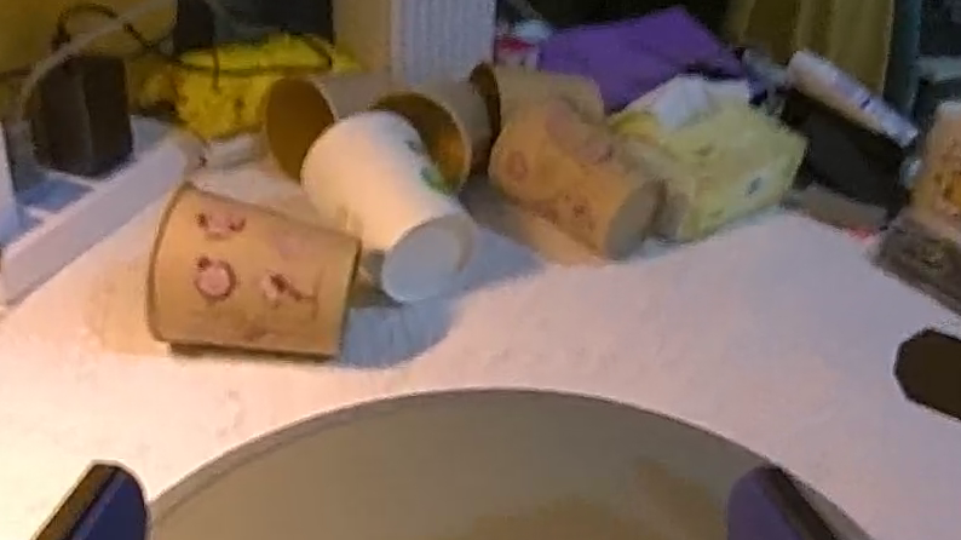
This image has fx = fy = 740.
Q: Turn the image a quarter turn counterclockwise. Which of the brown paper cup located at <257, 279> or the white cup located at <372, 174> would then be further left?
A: The white cup
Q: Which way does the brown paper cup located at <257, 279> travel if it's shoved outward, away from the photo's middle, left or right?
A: Left
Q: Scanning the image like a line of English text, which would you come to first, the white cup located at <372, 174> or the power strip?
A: The power strip
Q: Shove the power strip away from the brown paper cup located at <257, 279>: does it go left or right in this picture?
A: Left
